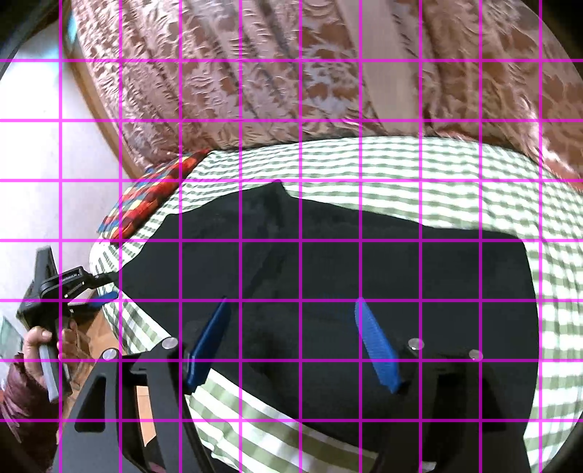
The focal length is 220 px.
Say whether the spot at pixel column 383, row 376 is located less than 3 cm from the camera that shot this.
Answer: No.
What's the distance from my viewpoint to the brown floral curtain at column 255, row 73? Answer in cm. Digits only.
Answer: 39.7
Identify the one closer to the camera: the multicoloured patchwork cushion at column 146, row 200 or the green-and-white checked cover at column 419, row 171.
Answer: green-and-white checked cover
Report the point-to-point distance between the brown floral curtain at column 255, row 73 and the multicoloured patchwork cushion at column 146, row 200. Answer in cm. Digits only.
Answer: 46.5
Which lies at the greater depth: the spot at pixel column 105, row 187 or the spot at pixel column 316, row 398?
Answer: spot at pixel column 105, row 187
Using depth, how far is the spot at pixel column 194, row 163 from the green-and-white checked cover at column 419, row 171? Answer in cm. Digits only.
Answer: 65.7
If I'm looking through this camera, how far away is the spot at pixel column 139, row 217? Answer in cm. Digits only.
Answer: 53.5
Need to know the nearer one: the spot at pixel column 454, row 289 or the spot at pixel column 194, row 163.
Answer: spot at pixel column 454, row 289
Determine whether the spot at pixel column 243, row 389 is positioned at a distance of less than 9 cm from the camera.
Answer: No.
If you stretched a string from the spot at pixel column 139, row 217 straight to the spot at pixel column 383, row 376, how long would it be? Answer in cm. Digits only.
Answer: 67.5
